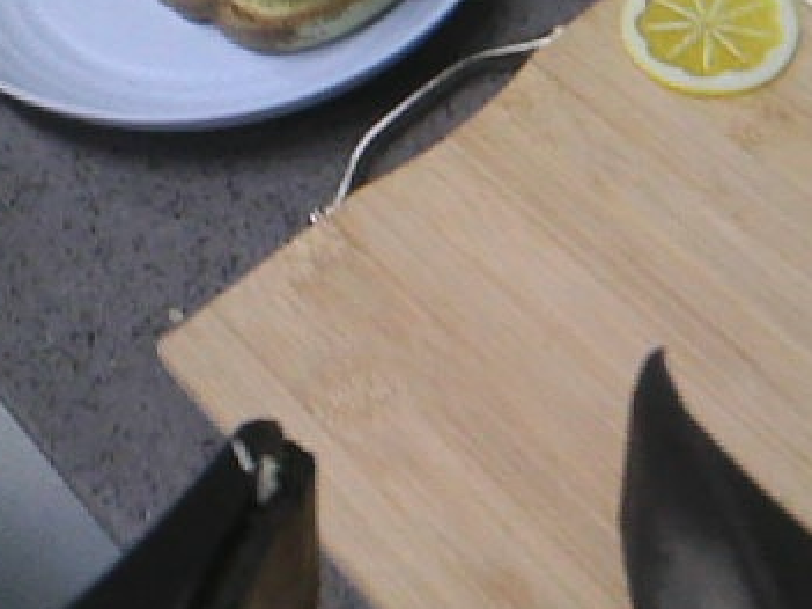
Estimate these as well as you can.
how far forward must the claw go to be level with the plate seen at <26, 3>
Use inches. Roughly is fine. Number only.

13

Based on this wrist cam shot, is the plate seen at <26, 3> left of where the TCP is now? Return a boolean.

True

